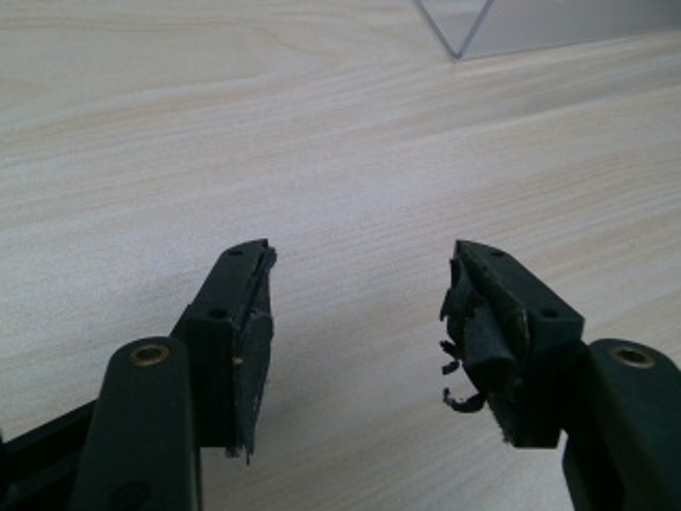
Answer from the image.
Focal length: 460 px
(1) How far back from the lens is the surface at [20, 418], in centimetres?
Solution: 11.2 cm
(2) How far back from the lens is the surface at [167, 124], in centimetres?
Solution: 15.8 cm
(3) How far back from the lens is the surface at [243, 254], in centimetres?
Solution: 9.8 cm
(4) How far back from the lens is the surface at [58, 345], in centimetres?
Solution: 12.2 cm
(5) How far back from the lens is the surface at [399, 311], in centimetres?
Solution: 14.8 cm
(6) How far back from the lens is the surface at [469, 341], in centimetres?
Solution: 8.8 cm
